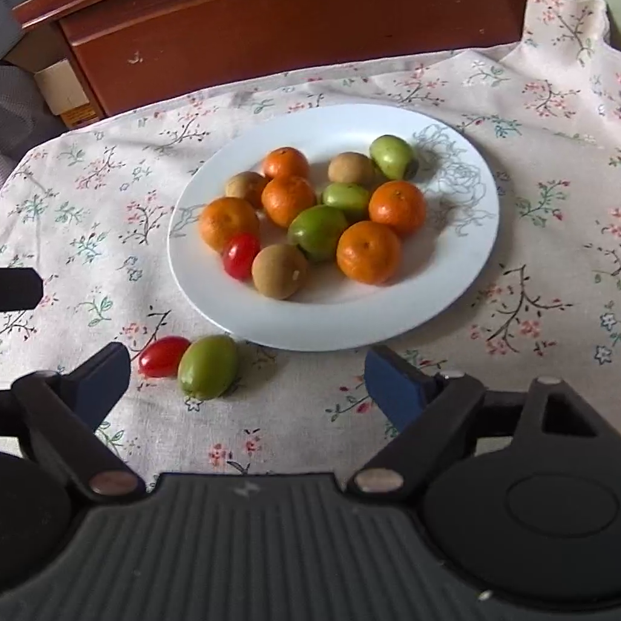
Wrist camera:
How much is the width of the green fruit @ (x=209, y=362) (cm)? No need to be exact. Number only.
3
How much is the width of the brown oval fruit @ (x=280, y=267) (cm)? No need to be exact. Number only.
3
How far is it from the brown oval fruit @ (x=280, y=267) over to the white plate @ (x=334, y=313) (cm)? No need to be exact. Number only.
4
